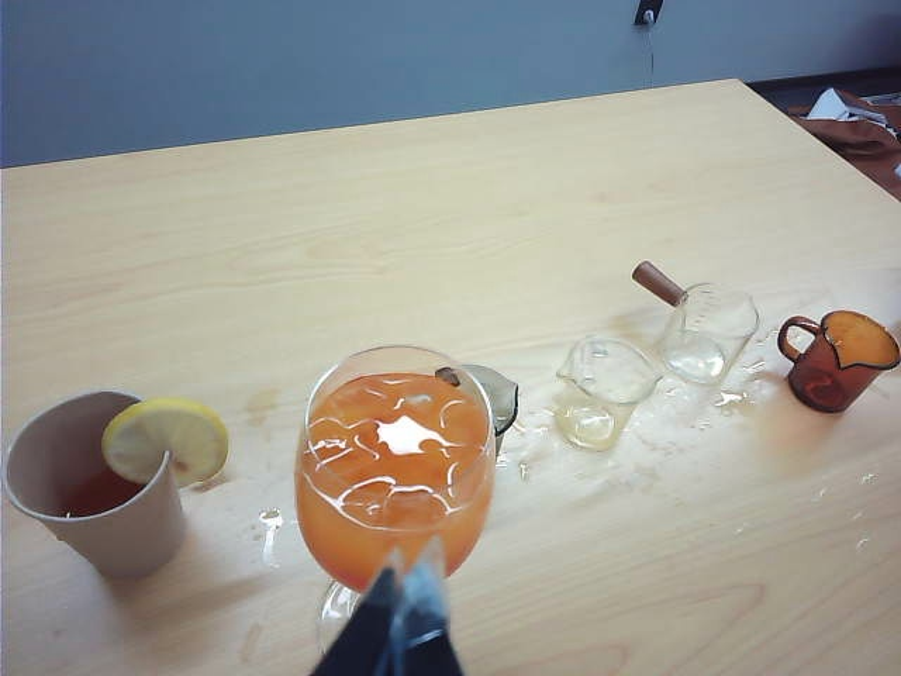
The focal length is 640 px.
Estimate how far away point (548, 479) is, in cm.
43.8
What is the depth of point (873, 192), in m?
0.733
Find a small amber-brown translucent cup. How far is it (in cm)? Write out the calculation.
Location: (838, 361)
Edge pixels: (801, 317), (865, 390)
Size in the image = √((865 - 801)² + (390 - 317)²) = 97 px
Real size ≈ 7.3 cm
Depth = focal length × real size / size in the image = 640 × 7.3 / 97 = 48.2 cm
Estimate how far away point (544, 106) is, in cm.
78.2
